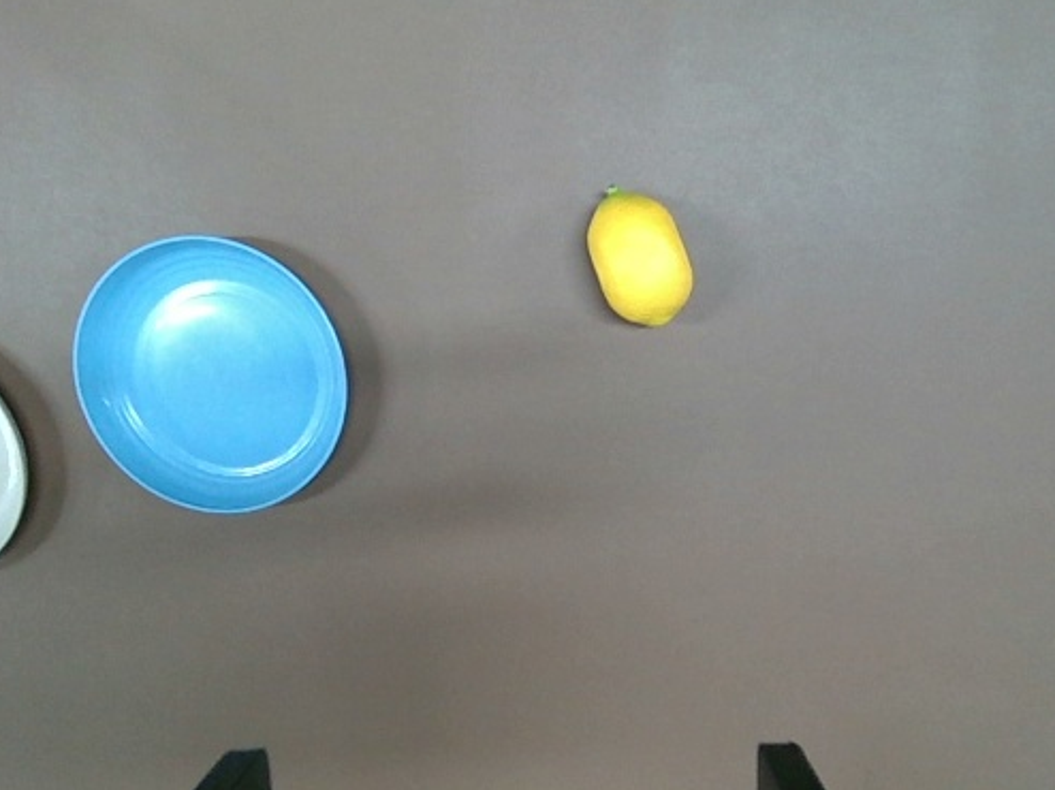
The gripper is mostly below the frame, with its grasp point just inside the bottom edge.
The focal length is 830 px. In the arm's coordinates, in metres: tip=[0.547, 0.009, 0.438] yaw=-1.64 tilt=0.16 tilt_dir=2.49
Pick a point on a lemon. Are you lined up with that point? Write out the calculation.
Lemon: pixel (639, 259)
Spot straight below the gripper: (602, 389)
Error right in the image ≈ 0.025 m
Error up in the image ≈ 0.090 m
Image right, in the arm's axes = (cos(yaw), sin(yaw)) = (cos(-1.64), sin(-1.64)) = (-0.069, -0.998)
Image up, in the arm's axes = (-sin(yaw), cos(yaw)) = (0.998, -0.069)
Move = error right · image right + error up · image up = 0.025 · (-0.069, -0.998) + 0.090 · (0.998, -0.069) = (0.088, -0.031) m
Target = tip + move = (0.547, 0.009) + (0.088, -0.031) = (0.635, -0.022) m
Length of the move = √(0.088² + (-0.031)²) = 0.093 m
Lined up (within 0.02 m)? 0.093 ≥ 0.02, so no
